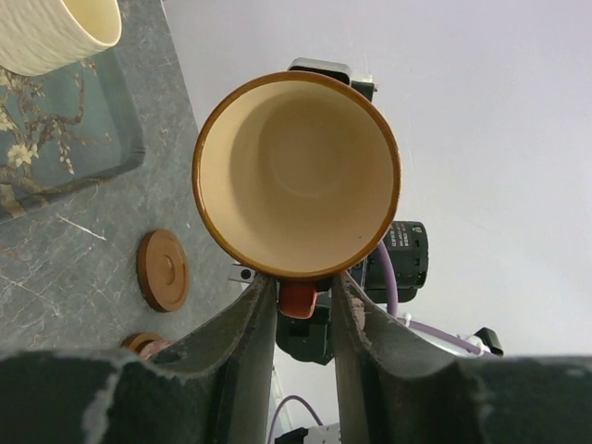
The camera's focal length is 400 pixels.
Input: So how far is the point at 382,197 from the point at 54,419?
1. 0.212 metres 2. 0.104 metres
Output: 2. 0.104 metres
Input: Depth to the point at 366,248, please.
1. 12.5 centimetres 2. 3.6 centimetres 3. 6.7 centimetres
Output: 1. 12.5 centimetres
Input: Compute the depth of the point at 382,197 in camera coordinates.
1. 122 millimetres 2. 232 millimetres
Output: 1. 122 millimetres
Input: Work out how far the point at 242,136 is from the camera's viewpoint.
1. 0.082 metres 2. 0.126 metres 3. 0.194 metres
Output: 2. 0.126 metres
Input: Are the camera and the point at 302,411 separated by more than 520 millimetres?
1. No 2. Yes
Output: 2. Yes
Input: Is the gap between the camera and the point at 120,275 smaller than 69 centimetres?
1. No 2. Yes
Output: 2. Yes
